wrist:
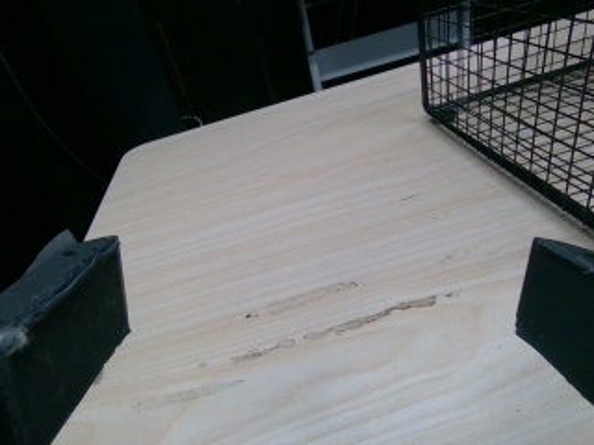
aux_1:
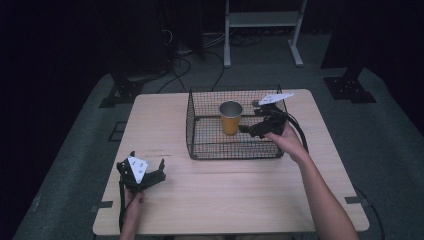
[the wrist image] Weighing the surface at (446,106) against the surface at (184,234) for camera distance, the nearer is the surface at (184,234).
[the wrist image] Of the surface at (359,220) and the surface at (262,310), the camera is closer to the surface at (262,310).
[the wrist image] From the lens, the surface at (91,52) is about 130.0 cm away.
